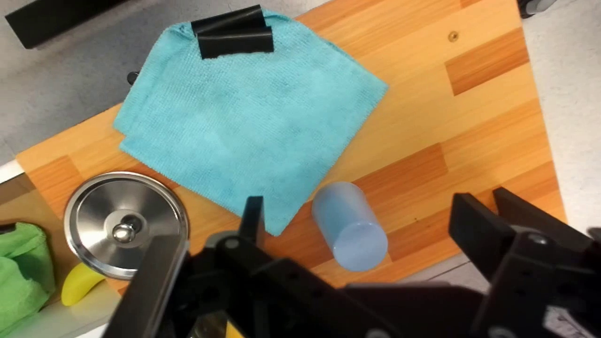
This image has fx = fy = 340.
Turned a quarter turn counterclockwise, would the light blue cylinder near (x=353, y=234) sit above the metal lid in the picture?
yes

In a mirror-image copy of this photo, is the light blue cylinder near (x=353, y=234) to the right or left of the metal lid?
left

